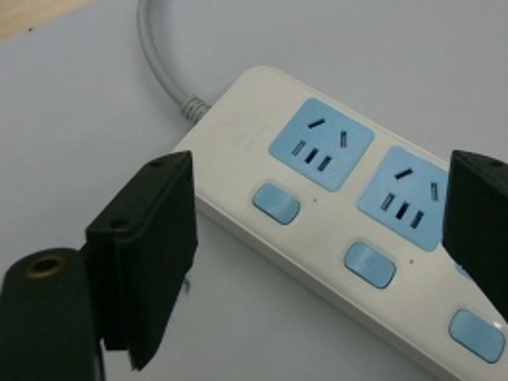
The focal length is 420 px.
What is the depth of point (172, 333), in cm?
17.0
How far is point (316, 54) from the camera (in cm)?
23.9
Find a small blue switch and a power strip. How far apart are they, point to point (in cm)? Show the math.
Small blue switch: pixel (274, 201), depth: about 16.5 cm
Power strip: pixel (318, 187), depth: about 16.8 cm
Difference across the image: about 1.8 cm
Depth difference = 16.8 - 16.5 = 0.3 cm
Distance = sqrt(difference across the image^2 + depth difference^2) = sqrt(1.8^2 + 0.3^2) = 1.8 cm
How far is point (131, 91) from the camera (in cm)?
22.8
